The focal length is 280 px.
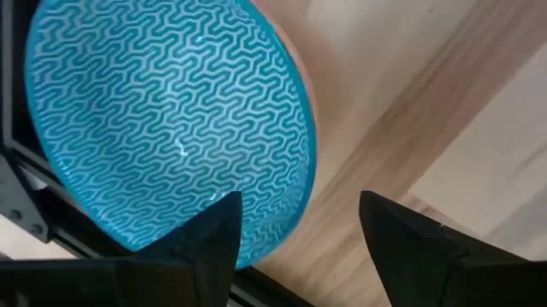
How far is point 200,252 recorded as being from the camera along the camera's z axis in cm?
6.2

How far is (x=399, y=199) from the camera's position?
0.153 meters

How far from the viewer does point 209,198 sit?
16.5 cm

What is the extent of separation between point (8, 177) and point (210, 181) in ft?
0.491

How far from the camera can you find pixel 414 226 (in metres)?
0.074

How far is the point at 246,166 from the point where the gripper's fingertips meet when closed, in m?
0.056

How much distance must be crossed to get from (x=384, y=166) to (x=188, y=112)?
113 millimetres

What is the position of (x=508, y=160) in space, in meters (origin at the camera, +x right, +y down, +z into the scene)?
(0.110, 0.002, 0.129)

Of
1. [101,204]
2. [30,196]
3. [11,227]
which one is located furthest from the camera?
[11,227]

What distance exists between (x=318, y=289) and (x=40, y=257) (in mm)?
277

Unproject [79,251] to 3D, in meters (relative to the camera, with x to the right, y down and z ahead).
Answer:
(-0.150, 0.073, 0.209)

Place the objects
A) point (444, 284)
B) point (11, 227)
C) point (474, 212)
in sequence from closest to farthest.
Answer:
point (444, 284) → point (474, 212) → point (11, 227)

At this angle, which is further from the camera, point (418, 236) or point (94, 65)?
point (94, 65)

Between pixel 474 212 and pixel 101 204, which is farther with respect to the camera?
pixel 101 204

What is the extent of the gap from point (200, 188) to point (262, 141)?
1.96 inches

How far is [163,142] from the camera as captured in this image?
0.542 feet

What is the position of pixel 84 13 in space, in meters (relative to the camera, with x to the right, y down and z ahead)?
(-0.093, -0.069, 0.132)

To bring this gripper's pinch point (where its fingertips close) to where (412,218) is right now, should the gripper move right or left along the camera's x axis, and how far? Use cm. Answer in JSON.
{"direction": "right", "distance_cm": 2.9}

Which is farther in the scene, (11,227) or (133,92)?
(11,227)

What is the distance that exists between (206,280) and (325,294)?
0.150m

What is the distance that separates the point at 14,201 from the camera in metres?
0.198

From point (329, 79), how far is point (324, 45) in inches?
0.67

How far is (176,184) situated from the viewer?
167mm

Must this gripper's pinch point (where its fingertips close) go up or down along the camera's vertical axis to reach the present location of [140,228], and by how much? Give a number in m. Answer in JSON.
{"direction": "down", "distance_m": 0.024}

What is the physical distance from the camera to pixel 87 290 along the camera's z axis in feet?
0.117

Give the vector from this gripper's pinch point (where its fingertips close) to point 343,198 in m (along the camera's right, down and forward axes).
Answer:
(0.029, 0.006, 0.053)

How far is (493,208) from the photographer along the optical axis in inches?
5.45
